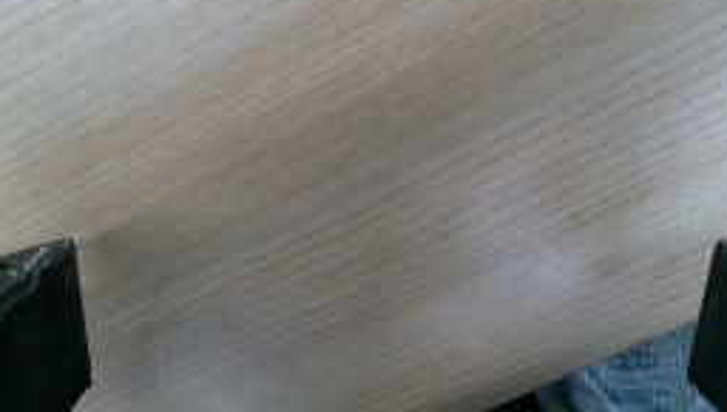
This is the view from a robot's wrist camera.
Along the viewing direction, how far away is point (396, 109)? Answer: 106 millimetres.
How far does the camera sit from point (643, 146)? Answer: 112 millimetres.
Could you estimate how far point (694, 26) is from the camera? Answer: 105 millimetres.
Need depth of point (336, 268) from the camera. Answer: 115 millimetres.
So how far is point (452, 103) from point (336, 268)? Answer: 36 millimetres.
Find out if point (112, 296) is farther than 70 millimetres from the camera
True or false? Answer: True.
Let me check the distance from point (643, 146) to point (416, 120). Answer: 40 millimetres.
